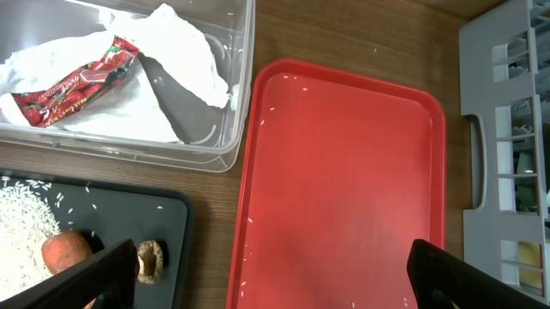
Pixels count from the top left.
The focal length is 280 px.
Prompt: State the lateral offset of the red wrapper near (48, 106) with respect to the gripper tips. Use inches. Round it.
Response: left 9 inches

Prompt: How far is it, along the gripper's heading, from the fingertips to the red wrapper, in inches? Round it.
Response: about 8 inches

